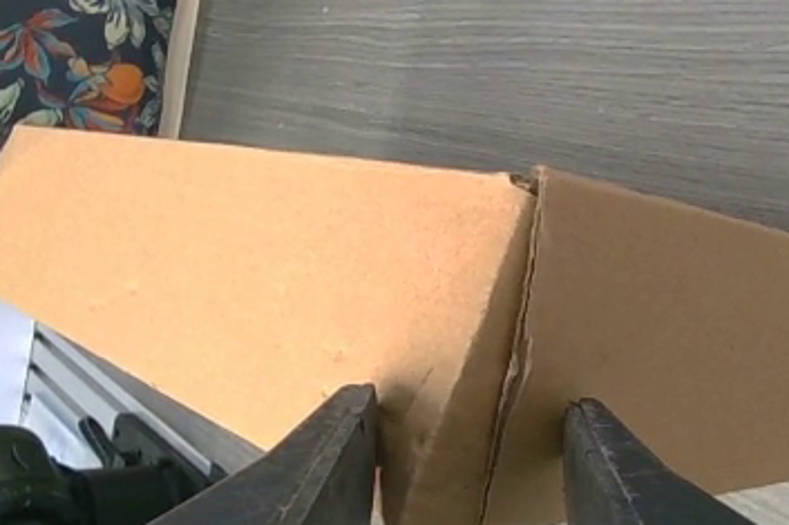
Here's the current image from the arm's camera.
left or right to line up w/ the paper box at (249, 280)?
=> Easy: left.
In the direction the gripper is pointing, how far off is the paper box?
=> About 3.9 cm, forward only.
